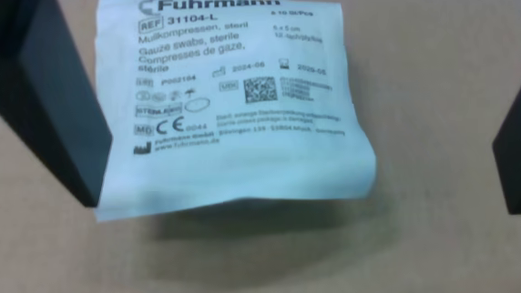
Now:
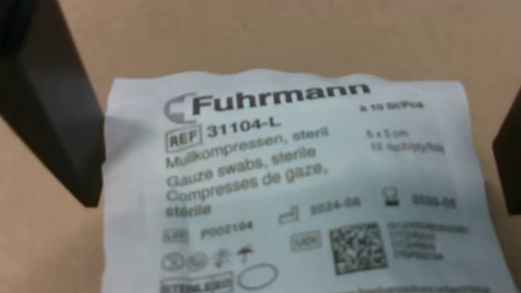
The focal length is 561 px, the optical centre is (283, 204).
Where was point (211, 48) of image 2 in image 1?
out of view
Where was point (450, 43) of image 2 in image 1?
[376, 3]
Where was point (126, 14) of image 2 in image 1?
out of view
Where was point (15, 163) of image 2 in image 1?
hidden
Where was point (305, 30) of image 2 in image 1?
out of view
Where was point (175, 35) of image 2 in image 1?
out of view
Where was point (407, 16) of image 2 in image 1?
out of view
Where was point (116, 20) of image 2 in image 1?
out of view
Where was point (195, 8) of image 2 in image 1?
out of view
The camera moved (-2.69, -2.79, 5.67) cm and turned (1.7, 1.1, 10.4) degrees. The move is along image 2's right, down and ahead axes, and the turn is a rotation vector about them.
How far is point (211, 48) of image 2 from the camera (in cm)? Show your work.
In image 1: out of view, so can't triangulate
Depth ≈ 15.5 cm
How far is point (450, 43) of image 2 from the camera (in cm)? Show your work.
In image 1: (376, 3)
Lens distortion: small
Without the rotation = (376, 3) rotated by (-1.7, -1.1, -10.4) degrees = (328, 10)
Disparity in x = 328 − 450 = -122 px
Pixels from centre = 328 − 283 = 45 px
Depth = (focal length × move right − pixels from centre × move ahead) ÷ disparity = (561 × (-2.69) − 45 × 5.67) ÷ (-122) = (-1509.09 − 255.15) ÷ (-122) = -1764.24 ÷ (-122) = 14.5 cm
